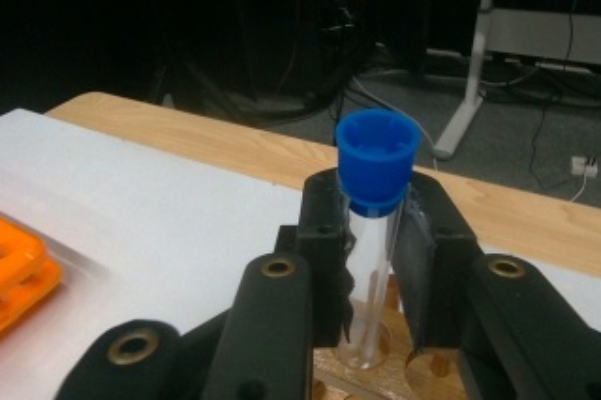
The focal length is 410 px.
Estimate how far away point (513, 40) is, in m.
1.43
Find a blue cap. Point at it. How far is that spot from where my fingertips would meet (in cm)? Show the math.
Where the fingertips would meet: at (360, 207), depth ~ 11.2 cm
Blue cap: at (376, 132), depth ~ 7.3 cm
Ahead = object depth - fingertip depth = 7.3 - 11.2 = -3.9 cm
Right of the fingertips ~ 0.0 cm
Down from the fingertips ~ -1.6 cm
Straight-line distance = sqrt(ahead**2 + right**2 + down**2) = sqrt((-3.9)**2 + 0.0**2 + (-1.6)**2) = 4.2 cm
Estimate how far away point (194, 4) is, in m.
1.42
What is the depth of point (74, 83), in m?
1.25
